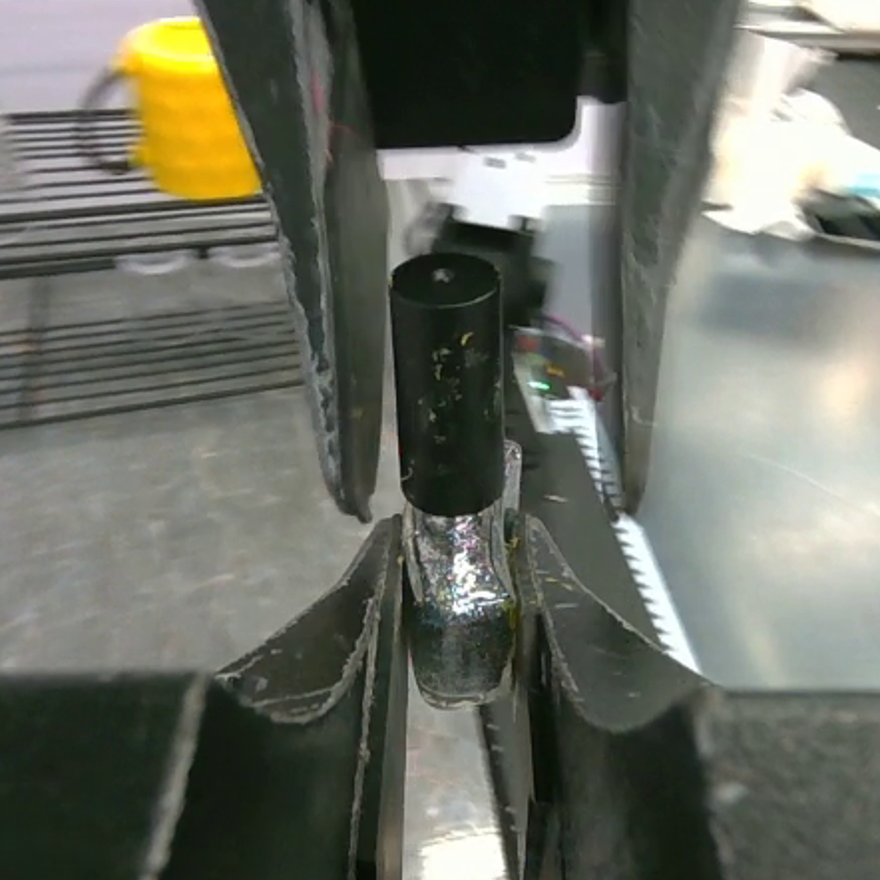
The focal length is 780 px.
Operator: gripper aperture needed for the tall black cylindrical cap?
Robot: 0.5in
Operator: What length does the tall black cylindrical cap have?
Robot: 1.4in
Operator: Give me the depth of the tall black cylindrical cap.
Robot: 3.7in
